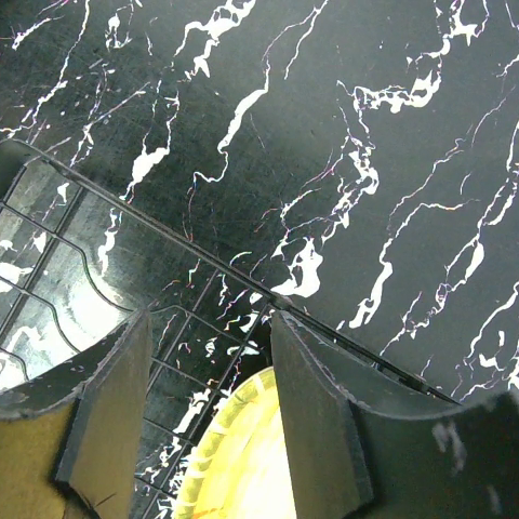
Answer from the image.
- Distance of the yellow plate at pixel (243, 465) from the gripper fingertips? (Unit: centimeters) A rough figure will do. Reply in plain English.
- The Euclidean distance from the gripper fingertips to the yellow plate at pixel (243, 465) is 15cm.
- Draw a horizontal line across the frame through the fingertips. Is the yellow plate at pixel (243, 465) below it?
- Yes.
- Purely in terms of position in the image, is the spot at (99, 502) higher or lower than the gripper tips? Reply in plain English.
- The spot at (99, 502) is lower in the image.
